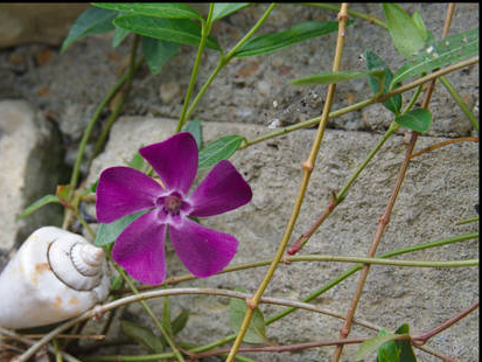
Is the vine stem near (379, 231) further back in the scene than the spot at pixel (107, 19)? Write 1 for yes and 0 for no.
0
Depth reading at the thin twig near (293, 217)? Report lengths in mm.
It's roughly 204 mm from the lens.
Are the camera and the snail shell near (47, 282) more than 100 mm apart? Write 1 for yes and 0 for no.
1
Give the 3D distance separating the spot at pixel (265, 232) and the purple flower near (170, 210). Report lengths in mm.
I get 38 mm.
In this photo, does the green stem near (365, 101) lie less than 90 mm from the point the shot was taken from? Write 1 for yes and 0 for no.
0
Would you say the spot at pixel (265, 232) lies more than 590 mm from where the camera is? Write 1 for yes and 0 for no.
0
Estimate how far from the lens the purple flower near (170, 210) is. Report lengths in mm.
Depth: 229 mm.
